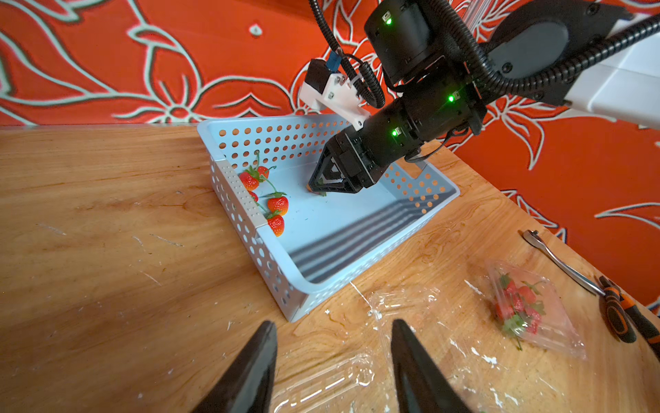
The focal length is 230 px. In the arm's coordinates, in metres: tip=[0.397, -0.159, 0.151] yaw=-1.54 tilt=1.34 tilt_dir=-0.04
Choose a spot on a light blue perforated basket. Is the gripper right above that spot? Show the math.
Light blue perforated basket: at (342, 230)
Spot straight below the gripper: (281, 403)
Offset right in the image ≈ 0.052 m
Offset up in the image ≈ 0.176 m
Image right, in the arm's axes = (cos(yaw), sin(yaw)) = (cos(-1.54), sin(-1.54)) = (0.031, -1.000)
Image up, in the arm's axes = (-sin(yaw), cos(yaw)) = (1.000, 0.031)
Move = offset right · image right + offset up · image up = 0.052 · (0.031, -1.000) + 0.176 · (1.000, 0.031) = (0.178, -0.047) m
Target = tip + move = (0.397, -0.159) + (0.178, -0.047) = (0.575, -0.206) m
Length of the move = √(0.178² + (-0.047)²) = 0.184 m
Lined up (within 0.02 m)? 0.184 ≥ 0.02, so no
